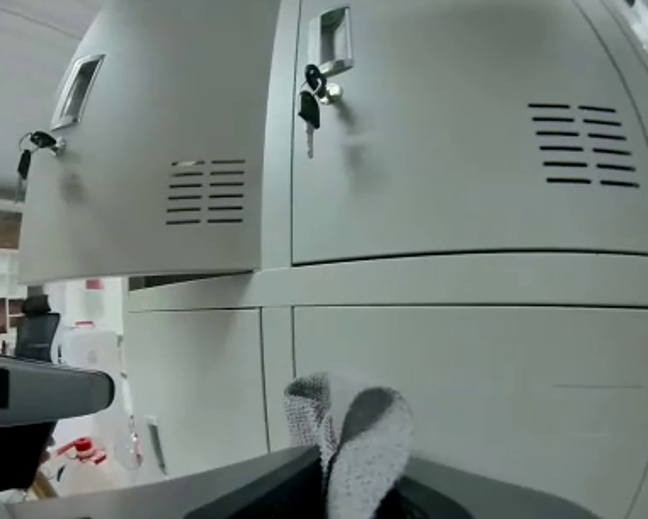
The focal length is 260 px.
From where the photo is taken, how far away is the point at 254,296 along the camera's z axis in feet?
0.68

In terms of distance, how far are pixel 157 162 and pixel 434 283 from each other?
24.7cm

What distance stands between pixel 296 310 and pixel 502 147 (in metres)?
0.18

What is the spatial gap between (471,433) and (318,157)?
218mm

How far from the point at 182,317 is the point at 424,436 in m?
0.25

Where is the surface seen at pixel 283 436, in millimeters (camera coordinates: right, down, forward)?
(-36, 141, 175)

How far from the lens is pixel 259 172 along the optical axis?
224mm

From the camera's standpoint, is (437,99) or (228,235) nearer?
(437,99)

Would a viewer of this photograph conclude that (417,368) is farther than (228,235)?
No

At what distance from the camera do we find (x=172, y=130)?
220 mm

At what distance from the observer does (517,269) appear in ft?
0.41

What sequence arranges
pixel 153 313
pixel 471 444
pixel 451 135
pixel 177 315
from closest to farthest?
pixel 471 444
pixel 451 135
pixel 177 315
pixel 153 313

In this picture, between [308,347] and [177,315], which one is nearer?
[308,347]

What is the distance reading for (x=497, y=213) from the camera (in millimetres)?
135

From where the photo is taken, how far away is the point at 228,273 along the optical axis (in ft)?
0.74

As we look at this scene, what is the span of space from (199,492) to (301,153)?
0.711 ft

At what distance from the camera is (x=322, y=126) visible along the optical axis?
0.20m

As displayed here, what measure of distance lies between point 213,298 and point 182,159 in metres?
0.13

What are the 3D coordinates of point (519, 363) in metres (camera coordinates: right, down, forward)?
(0.111, 0.054, 0.113)

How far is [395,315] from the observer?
152 mm

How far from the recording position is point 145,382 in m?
0.28

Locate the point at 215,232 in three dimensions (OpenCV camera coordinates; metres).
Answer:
(-0.090, -0.024, 0.210)

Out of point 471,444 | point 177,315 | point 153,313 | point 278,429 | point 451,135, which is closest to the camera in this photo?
point 471,444
